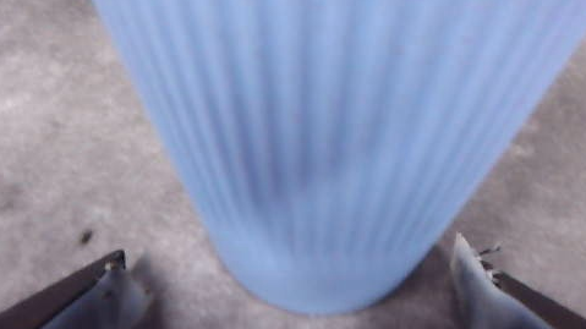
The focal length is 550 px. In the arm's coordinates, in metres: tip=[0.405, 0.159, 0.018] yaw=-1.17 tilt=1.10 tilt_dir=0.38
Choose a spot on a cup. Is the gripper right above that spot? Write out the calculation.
Cup: at (341, 102)
Going straight down, the gripper lands at: (296, 274)
Error right in the picture ≈ 0.000 m
Error up in the picture ≈ -0.027 m, after correcting for the viewing angle (in raw pixels, the point is above the landing spot)
Picture right, in the arm's axes = (cos(yaw), sin(yaw)) = (cos(-1.17), sin(-1.17)) = (0.390, -0.921)
Picture up, in the arm's axes = (-sin(yaw), cos(yaw)) = (0.921, 0.390)
Move = error right × picture right + error up × picture up = 0.000 × (0.390, -0.921) + (-0.027) × (0.921, 0.390) = (-0.025, -0.011) m
Target = tip + move = (0.405, 0.159) + (-0.025, -0.011) = (0.380, 0.148) m
Length of the move = √((-0.025)² + (-0.011)²) = 0.027 m
Lined up (within 0.02 m)? 0.027 ≥ 0.02, so no
